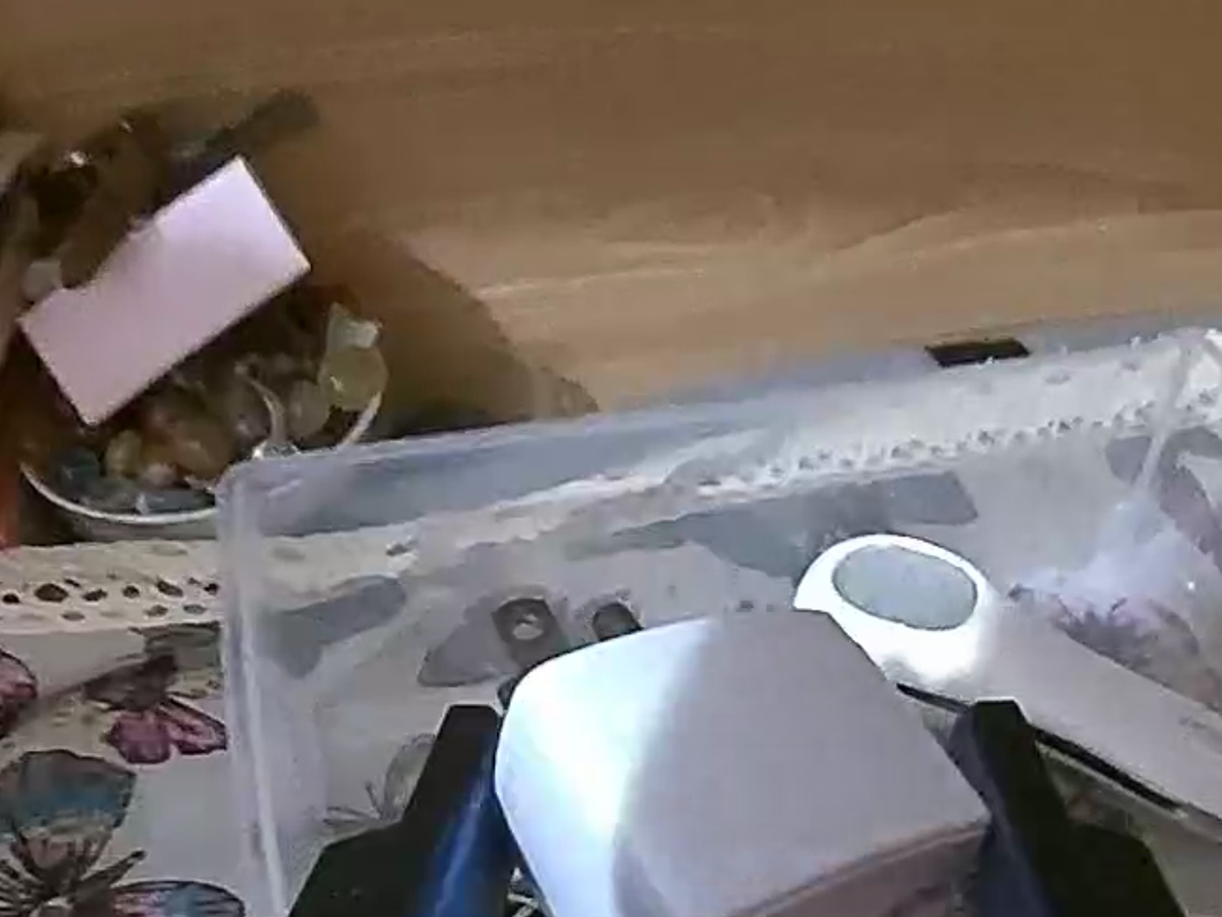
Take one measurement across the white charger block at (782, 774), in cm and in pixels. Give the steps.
Real size ~ 3.8 cm
Opposite edges: (546, 901), (912, 706)
Apparent size = sqrt((912 - 546)**2 + (901 - 706)**2) = 415 px
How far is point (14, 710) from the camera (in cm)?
23.3
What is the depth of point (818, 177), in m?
0.40
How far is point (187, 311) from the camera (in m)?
0.26
